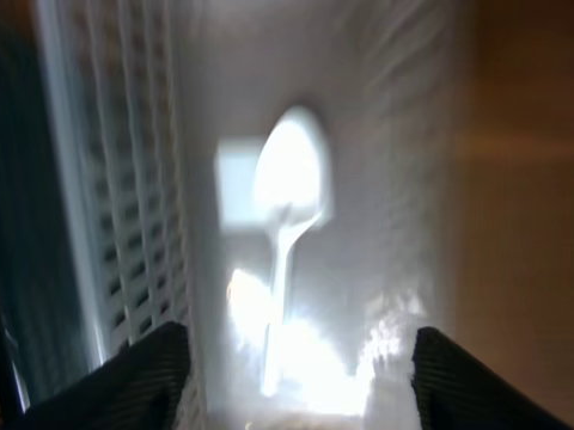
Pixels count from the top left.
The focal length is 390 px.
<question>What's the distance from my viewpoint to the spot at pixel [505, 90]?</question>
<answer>0.194 meters.</answer>
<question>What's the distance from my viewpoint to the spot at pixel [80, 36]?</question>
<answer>0.138 meters.</answer>
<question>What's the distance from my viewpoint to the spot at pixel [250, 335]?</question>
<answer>0.236 meters.</answer>
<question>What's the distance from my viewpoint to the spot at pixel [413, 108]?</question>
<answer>0.201 meters.</answer>
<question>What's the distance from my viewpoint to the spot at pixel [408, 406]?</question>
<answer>0.243 meters.</answer>
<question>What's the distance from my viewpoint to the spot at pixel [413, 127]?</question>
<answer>0.203 meters.</answer>
